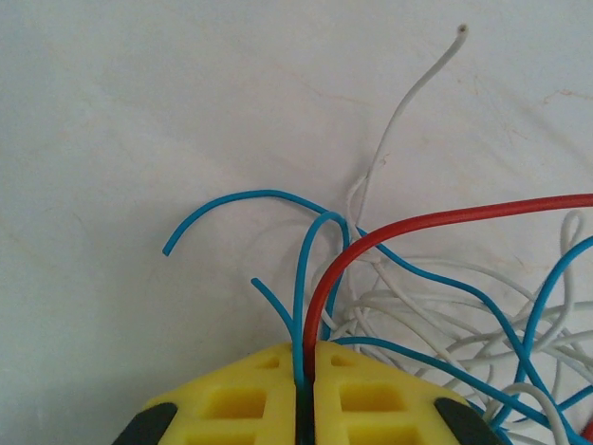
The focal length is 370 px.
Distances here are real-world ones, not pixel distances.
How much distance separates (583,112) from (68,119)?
0.187m

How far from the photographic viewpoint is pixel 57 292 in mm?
87

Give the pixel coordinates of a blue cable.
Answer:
(301, 281)

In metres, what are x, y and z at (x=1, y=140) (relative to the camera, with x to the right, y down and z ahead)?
(-0.067, -0.019, 0.085)

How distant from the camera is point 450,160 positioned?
0.419 feet

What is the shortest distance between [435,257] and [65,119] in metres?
0.112

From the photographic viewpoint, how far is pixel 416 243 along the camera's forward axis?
12.1cm

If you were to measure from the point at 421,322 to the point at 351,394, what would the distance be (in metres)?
0.061

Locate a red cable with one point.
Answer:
(451, 216)

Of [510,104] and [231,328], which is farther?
[510,104]

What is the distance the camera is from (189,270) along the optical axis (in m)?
0.097

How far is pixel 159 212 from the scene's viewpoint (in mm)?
95

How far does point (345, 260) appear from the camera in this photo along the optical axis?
87mm

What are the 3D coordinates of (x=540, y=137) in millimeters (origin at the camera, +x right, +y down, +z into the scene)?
(95, -33, 143)

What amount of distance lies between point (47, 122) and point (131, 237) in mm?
33

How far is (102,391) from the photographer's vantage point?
0.089 meters

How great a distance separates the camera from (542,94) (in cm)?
14.5

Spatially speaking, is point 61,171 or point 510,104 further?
point 510,104

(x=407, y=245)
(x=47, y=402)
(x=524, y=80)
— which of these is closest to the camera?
(x=47, y=402)
